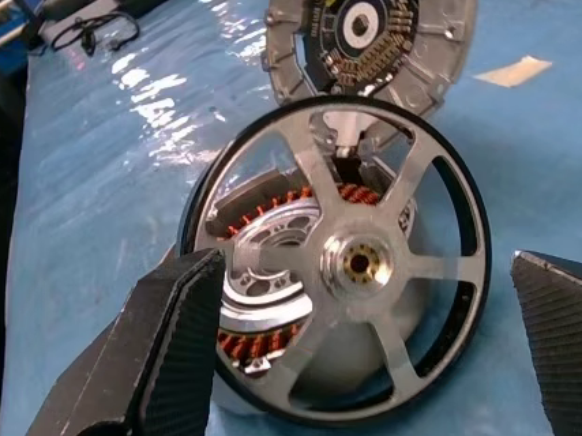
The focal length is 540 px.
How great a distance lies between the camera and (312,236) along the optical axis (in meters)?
0.134

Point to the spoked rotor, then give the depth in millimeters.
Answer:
[338, 258], 132 millimeters

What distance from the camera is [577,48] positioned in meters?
0.258

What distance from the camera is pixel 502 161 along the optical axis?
214 millimetres

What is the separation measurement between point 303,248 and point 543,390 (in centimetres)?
6.2

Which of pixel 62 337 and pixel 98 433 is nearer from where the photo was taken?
pixel 98 433

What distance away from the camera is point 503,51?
28.6 cm

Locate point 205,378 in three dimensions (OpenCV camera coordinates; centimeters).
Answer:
(-1.4, 2.7, 9.0)

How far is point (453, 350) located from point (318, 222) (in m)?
0.052

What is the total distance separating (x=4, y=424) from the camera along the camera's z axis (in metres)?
0.218

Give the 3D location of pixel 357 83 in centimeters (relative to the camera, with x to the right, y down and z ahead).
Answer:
(2.5, -5.0, 19.9)

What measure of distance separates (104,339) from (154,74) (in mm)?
510

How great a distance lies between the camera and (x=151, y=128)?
1.385 feet

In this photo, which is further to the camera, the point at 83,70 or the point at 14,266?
the point at 83,70

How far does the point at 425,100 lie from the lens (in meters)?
0.178

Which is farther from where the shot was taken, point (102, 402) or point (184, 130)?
point (184, 130)

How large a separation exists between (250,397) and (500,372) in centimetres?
6.7

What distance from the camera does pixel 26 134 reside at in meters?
0.586
